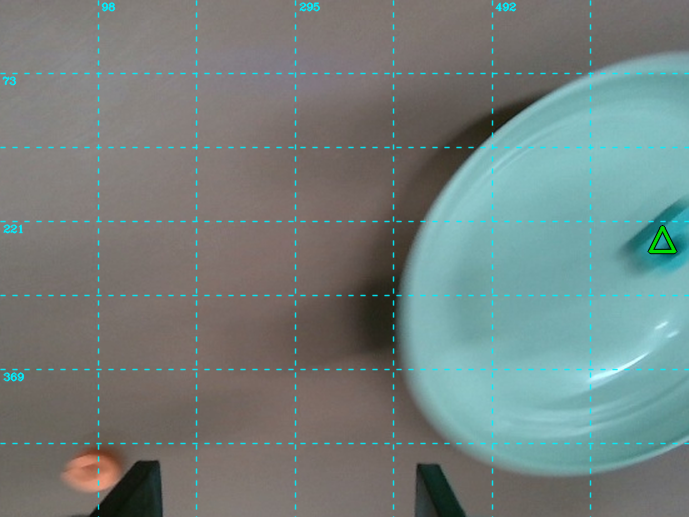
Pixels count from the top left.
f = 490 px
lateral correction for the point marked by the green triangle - Right.
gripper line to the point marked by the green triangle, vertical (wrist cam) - Up: 8.1 cm.
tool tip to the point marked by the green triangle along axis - 6.8 cm.
